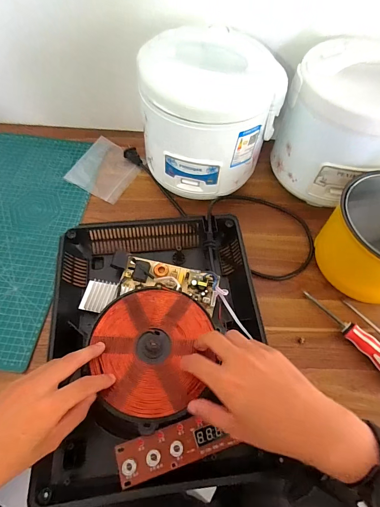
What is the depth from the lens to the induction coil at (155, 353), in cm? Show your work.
Edge pixels: (152, 287), (152, 421)
Real size across the view ≈ 16.4 cm
Size in the image = 421 - 287 = 134 px
Focal length ≈ 300 px
Distance from the camera = focal length · real size / size in the image = 300 · 16.4 / 134 = 36.7 cm
